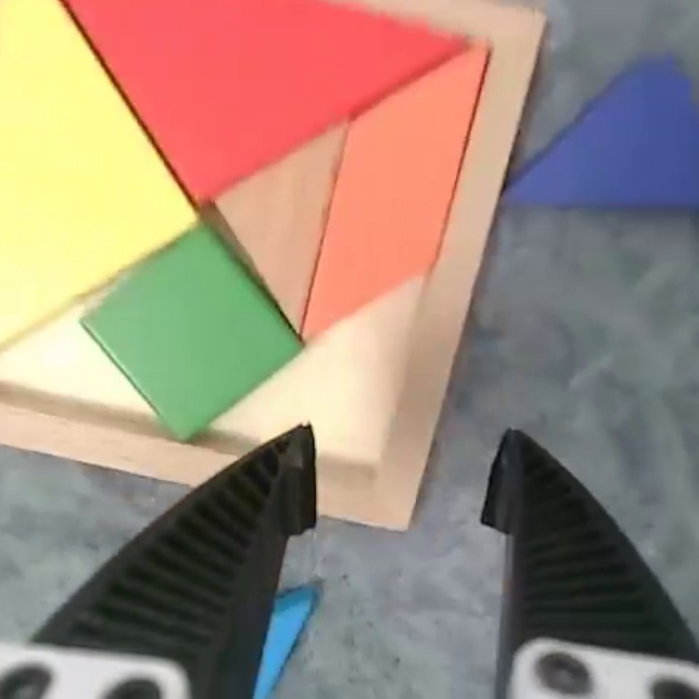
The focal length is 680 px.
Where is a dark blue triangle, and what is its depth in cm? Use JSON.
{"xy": [640, 149], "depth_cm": 14.9}
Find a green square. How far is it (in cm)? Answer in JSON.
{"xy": [191, 334], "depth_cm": 15.3}
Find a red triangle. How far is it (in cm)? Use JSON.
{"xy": [236, 66], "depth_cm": 14.5}
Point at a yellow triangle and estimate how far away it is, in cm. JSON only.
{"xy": [45, 206], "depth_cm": 14.7}
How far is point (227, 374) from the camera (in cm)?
15.5
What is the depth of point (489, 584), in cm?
17.0
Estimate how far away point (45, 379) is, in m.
0.16
